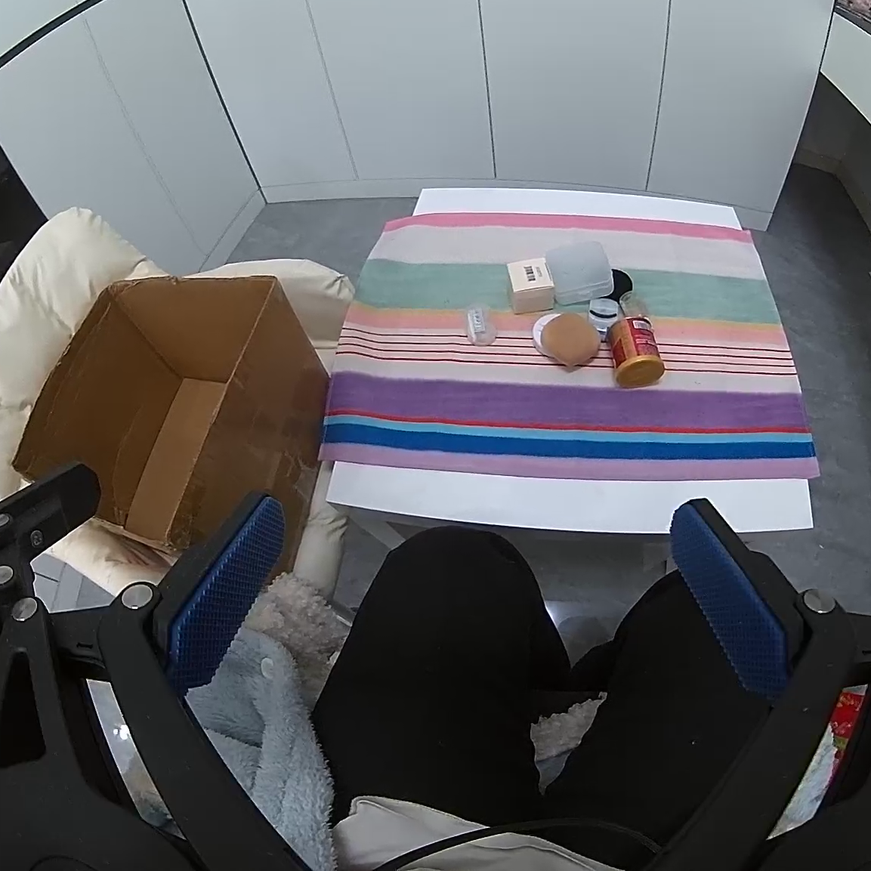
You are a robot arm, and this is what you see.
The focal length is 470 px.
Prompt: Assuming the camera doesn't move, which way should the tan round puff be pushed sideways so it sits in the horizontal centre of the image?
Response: left

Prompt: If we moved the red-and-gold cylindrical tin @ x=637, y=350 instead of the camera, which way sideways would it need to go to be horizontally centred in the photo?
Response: left

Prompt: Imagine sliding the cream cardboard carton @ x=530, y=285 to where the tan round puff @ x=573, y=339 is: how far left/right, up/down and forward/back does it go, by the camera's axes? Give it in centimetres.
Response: 4.5 centimeters right, then 7.1 centimeters down, then 4.3 centimeters back

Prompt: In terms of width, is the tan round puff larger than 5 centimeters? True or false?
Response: true

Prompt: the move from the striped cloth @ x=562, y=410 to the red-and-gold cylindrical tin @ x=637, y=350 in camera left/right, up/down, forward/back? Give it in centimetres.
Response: 8.0 centimeters right, then 6.8 centimeters up, then 3.1 centimeters back

